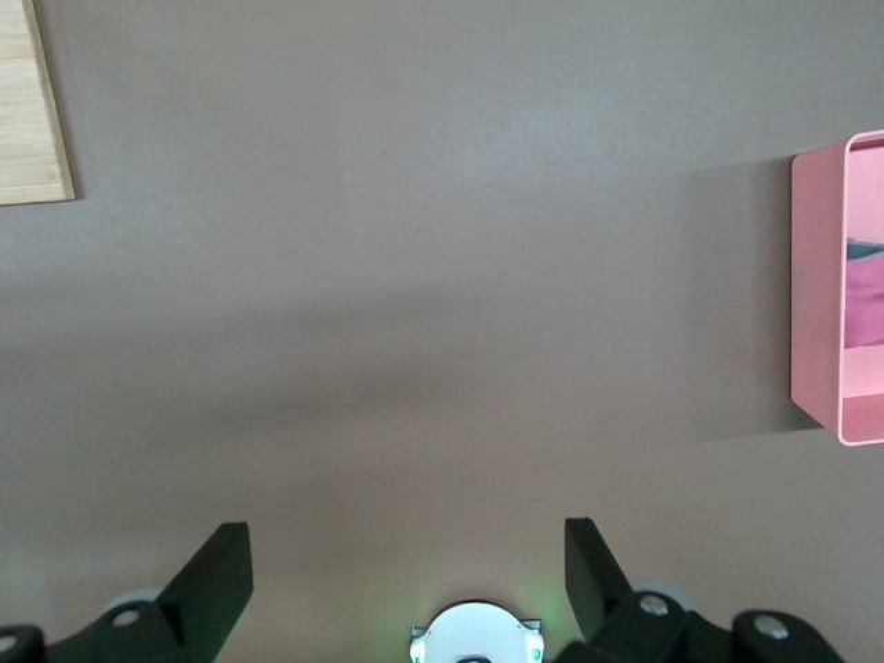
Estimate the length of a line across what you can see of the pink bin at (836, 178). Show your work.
Real size: about 30.2 cm
Edge pixels: (837, 144), (837, 435)
Size in pixels = 435 - 144 = 291 px
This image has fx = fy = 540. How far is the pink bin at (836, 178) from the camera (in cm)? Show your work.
Depth = focal length * real size / size in pixels = 540 * 30.2 / 291 = 56.0 cm
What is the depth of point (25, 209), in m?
0.639
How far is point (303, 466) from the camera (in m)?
0.707
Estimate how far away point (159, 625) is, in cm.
10.2
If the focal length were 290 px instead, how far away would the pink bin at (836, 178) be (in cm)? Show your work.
Depth = focal length * real size / size in pixels = 290 * 30.2 / 291 = 30.1 cm
